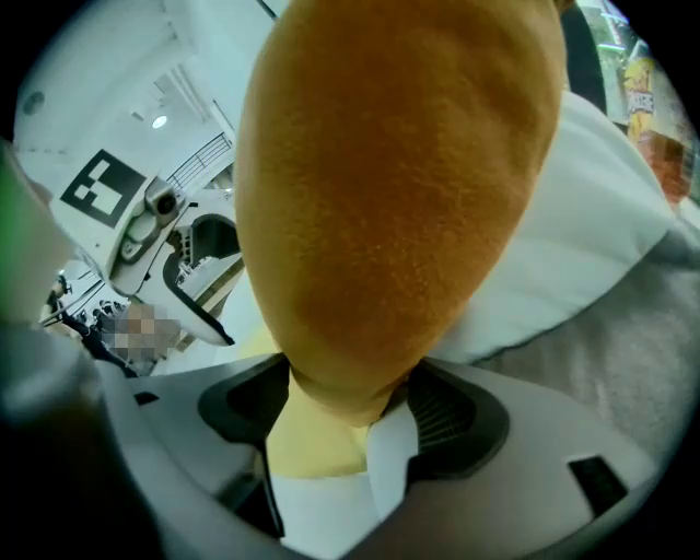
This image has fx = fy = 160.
closer to camera (the spot at pixel (271, 385) vs the spot at pixel (324, 427)) - The spot at pixel (271, 385).
the spot at pixel (209, 334) → the spot at pixel (210, 237) length - 107 mm.
the spot at pixel (275, 364) depth - 72 mm.
camera range to the spot at pixel (210, 237) - 150 mm.
